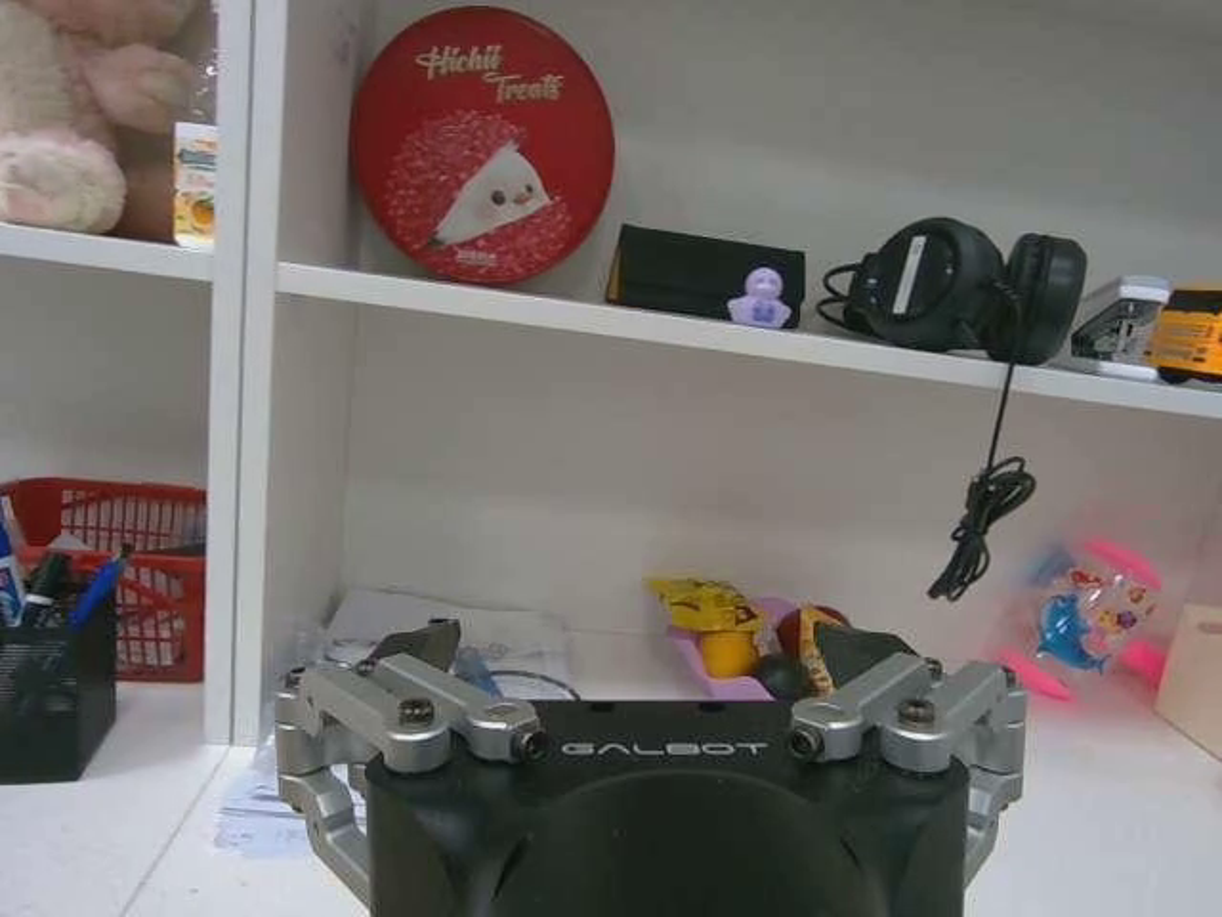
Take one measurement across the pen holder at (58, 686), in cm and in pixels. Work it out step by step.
Actual size ≈ 11.5 cm
Opposite edges: (58, 602), (58, 780)
Apparent size = 780 - 602 = 178 px
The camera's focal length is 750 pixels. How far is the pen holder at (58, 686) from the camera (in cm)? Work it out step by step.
Distance = focal length · actual size / apparent size = 750 · 11.5 / 178 = 48.5 cm
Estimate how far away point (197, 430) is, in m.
0.722
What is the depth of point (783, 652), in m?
0.726
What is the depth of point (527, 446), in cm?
76.2
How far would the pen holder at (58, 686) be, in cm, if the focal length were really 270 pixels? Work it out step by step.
Distance = focal length · actual size / apparent size = 270 · 11.5 / 178 = 17.4 cm
